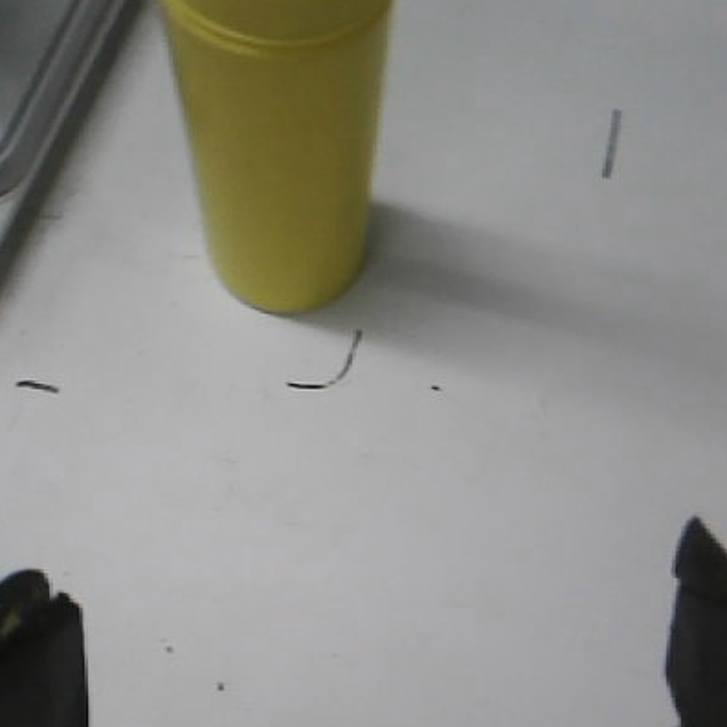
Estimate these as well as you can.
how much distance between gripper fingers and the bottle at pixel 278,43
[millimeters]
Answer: 158 mm from the fingertips.
